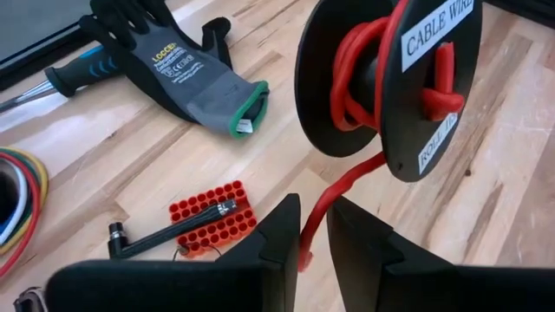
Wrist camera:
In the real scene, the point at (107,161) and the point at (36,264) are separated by ten centimetres, point to point.
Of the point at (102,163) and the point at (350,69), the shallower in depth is the point at (350,69).
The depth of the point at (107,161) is twenty-seven centimetres.
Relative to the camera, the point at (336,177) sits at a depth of twenty-seven centimetres.
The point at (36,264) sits twenty-two centimetres from the camera.
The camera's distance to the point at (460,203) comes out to twenty-five centimetres.
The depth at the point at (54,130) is twenty-nine centimetres.
